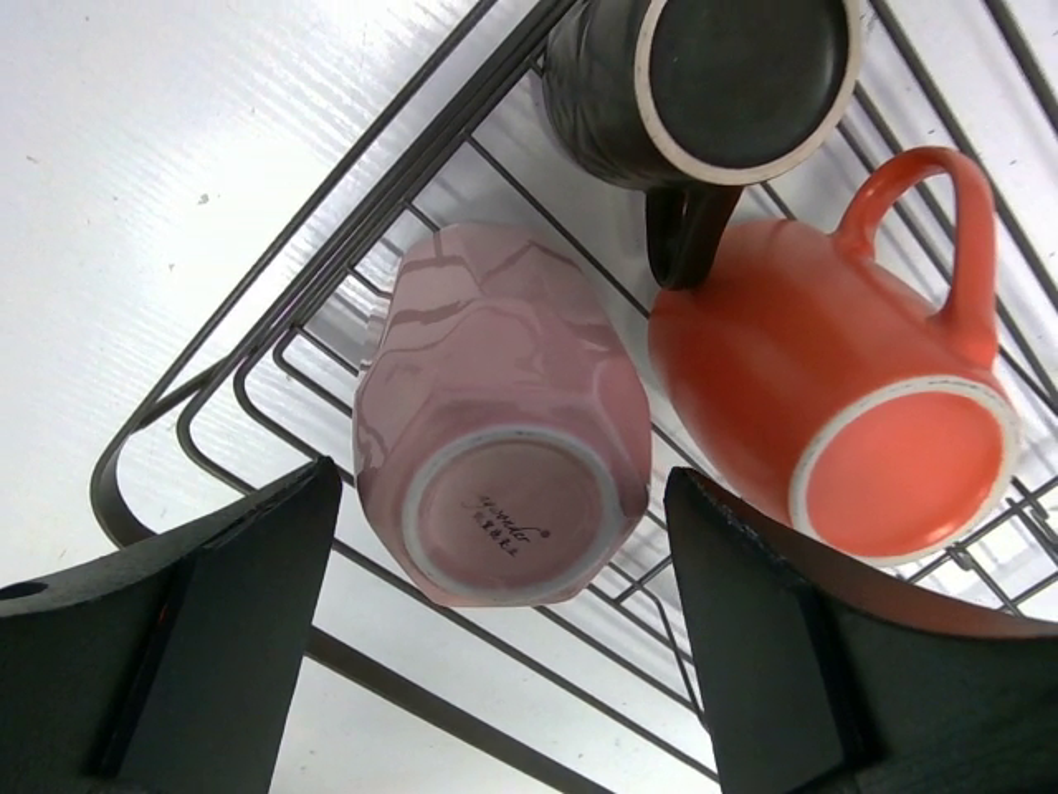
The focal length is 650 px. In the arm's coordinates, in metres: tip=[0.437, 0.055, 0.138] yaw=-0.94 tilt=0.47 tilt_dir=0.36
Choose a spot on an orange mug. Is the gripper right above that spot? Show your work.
Orange mug: pixel (847, 404)
Spot straight below the gripper: (500, 478)
Offset right in the picture: about 0.079 m
Offset up in the picture: about 0.017 m
Picture right, in the arm's axes = (cos(yaw), sin(yaw)) = (cos(-0.94), sin(-0.94)) = (0.590, -0.808)
Picture up, in the arm's axes = (-sin(yaw), cos(yaw)) = (0.808, 0.590)
Move = offset right * picture right + offset up * picture up = 0.079 * (0.590, -0.808) + 0.017 * (0.808, 0.590) = (0.060, -0.054) m
New position = tip + move = (0.437, 0.055) + (0.060, -0.054) = (0.497, 0.001) m
Distance to move = sqrt(0.060^2 + (-0.054)^2) = 0.081 m
Lined up (within 0.02 m)? 0.081 >= 0.02, so no
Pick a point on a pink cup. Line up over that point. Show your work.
Pink cup: pixel (501, 417)
Spot straight below the gripper: (500, 478)
Offset right in the picture: about -0.001 m
Offset up in the picture: about 0.022 m
Picture right, in the arm's axes = (cos(yaw), sin(yaw)) = (cos(-0.94), sin(-0.94)) = (0.590, -0.808)
Picture up, in the arm's axes = (-sin(yaw), cos(yaw)) = (0.808, 0.590)
Move = offset right * picture right + offset up * picture up = -0.001 * (0.590, -0.808) + 0.022 * (0.808, 0.590) = (0.017, 0.014) m
New position = tip + move = (0.437, 0.055) + (0.017, 0.014) = (0.454, 0.069) m
Distance to move = sqrt(0.017^2 + 0.014^2) = 0.022 m
Lined up before moving (within 0.02 m)? 0.022 >= 0.02, so no
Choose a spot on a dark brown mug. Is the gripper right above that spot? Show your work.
Dark brown mug: pixel (681, 100)
Spot straight below the gripper: (500, 478)
Offset right in the picture: about 0.040 m
Offset up in the picture: about 0.080 m
Picture right, in the arm's axes = (cos(yaw), sin(yaw)) = (cos(-0.94), sin(-0.94)) = (0.590, -0.808)
Picture up, in the arm's axes = (-sin(yaw), cos(yaw)) = (0.808, 0.590)
Move = offset right * picture right + offset up * picture up = 0.040 * (0.590, -0.808) + 0.080 * (0.808, 0.590) = (0.088, 0.015) m
New position = tip + move = (0.437, 0.055) + (0.088, 0.015) = (0.525, 0.070) m
Distance to move = sqrt(0.088^2 + 0.015^2) = 0.089 m
Lined up (within 0.02 m)? 0.089 >= 0.02, so no
